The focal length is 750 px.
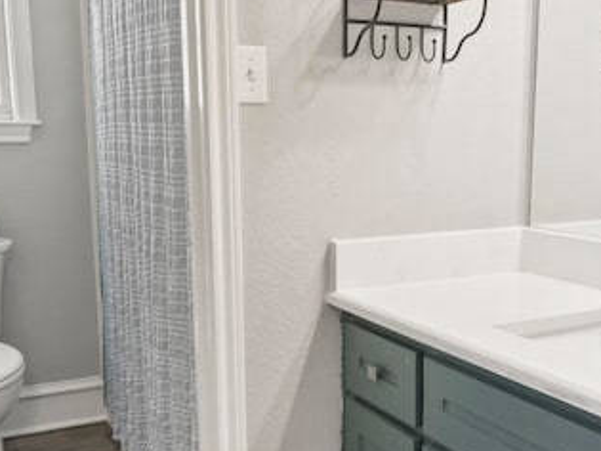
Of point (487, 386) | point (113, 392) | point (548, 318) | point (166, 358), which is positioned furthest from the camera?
point (113, 392)

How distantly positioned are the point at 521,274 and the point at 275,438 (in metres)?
0.77

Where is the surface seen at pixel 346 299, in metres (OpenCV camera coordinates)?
(0.11, 0.17, 1.69)

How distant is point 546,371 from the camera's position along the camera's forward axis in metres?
1.12

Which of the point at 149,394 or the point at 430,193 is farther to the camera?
the point at 149,394

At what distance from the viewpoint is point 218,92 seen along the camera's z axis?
1.60 metres

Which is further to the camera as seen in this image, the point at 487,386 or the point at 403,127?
the point at 403,127

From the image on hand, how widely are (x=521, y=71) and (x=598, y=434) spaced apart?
115 centimetres

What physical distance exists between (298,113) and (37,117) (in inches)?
62.9

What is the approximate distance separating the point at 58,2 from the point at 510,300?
6.99ft

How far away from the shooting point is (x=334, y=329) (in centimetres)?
179

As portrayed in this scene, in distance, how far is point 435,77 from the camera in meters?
1.85

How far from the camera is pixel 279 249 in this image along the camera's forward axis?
67.3 inches

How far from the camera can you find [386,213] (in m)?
1.82

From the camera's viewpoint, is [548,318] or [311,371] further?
[311,371]

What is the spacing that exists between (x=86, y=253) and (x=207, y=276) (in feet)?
5.10

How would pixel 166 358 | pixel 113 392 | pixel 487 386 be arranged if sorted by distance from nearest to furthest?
pixel 487 386 < pixel 166 358 < pixel 113 392

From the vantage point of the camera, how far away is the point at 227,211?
1.64m

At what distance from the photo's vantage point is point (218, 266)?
1.65 metres

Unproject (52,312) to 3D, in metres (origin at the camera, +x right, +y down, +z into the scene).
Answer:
(-0.99, 0.35, 3.05)

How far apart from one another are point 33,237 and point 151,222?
1.02 m

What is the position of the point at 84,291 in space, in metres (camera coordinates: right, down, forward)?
(-0.88, 0.27, 3.09)

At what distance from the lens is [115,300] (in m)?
2.69
